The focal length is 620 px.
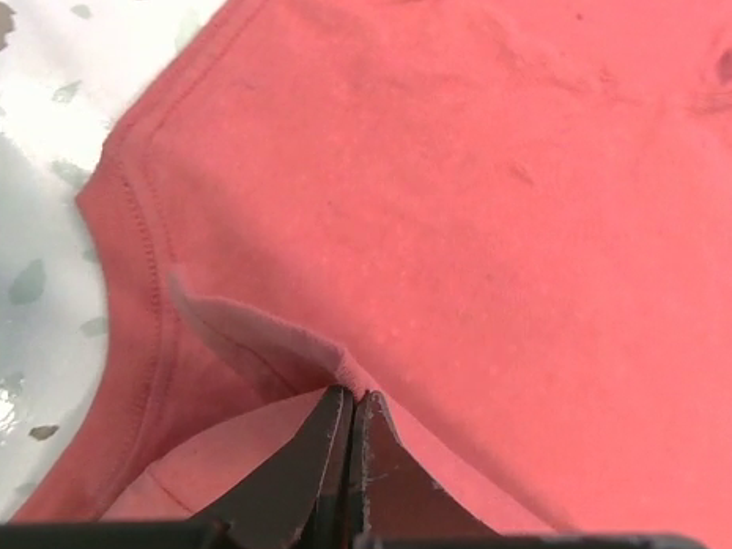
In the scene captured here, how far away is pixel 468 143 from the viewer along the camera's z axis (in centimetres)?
26.9

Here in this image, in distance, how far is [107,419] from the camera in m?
0.22

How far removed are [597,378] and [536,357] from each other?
3.9 centimetres

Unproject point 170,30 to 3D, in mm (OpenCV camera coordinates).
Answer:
(-71, -88, 228)

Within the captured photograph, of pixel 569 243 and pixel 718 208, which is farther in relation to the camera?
pixel 718 208

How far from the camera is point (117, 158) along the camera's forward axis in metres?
0.22

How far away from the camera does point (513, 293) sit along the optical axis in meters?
0.28

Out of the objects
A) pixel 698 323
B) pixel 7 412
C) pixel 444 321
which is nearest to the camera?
pixel 7 412

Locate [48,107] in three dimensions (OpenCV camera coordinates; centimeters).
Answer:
(-10.9, -5.7, 21.5)

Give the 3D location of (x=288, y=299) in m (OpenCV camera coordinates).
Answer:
(-0.030, 0.010, 0.244)

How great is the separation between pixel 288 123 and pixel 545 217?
0.12 meters

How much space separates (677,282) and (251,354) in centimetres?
22.1

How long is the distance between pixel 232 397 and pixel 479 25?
18.8cm

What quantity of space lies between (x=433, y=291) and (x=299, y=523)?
0.652 ft

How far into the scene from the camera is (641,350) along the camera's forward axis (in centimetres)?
30.5

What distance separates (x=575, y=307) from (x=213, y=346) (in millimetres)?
169

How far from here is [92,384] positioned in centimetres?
22.2

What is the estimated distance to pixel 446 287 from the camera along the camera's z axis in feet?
0.88

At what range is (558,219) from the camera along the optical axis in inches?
11.24

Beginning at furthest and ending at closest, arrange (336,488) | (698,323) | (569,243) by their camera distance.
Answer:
(698,323) → (569,243) → (336,488)

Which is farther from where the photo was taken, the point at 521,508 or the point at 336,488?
the point at 521,508

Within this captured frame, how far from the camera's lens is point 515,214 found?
0.28 m

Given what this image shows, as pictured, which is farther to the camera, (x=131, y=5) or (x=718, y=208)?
(x=718, y=208)
